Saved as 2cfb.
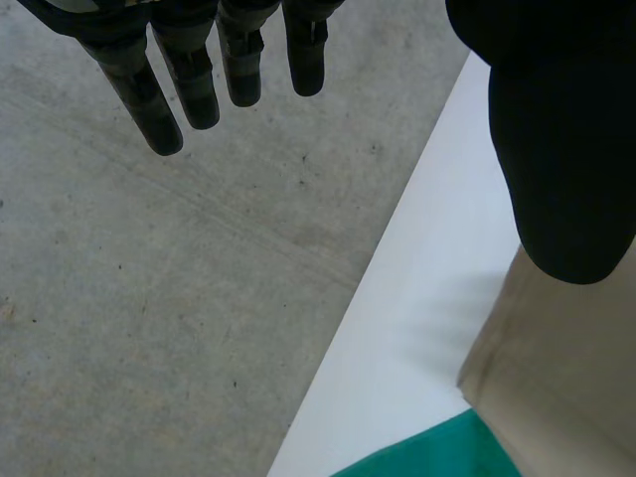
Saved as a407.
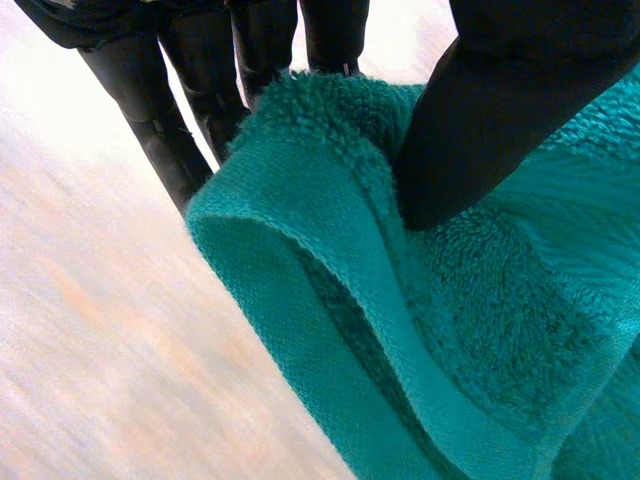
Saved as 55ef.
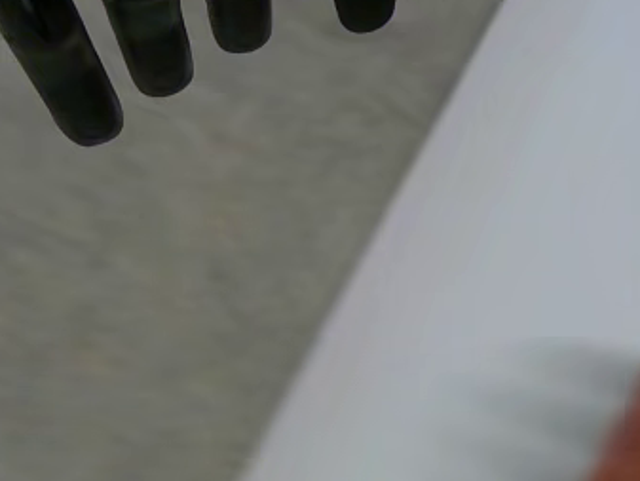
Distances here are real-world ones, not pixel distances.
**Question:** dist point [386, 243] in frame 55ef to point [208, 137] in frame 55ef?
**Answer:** ~164 mm

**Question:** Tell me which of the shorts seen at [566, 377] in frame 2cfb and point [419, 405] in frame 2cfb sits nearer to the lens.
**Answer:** The shorts seen at [566, 377] in frame 2cfb is in front.

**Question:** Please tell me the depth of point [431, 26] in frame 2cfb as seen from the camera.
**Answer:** Its depth is about 687 mm.

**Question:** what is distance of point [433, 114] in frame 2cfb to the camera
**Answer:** Close to 669 mm.

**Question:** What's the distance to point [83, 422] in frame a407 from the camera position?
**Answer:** It's about 452 mm away.

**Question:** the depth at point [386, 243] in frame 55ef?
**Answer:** Maybe 599 mm.

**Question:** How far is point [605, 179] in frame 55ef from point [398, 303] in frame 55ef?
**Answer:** Roughly 188 mm.

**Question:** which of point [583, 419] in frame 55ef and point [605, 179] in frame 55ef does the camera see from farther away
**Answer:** Point [605, 179] in frame 55ef.

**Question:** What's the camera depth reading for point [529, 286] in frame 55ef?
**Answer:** It's roughly 366 mm from the lens.

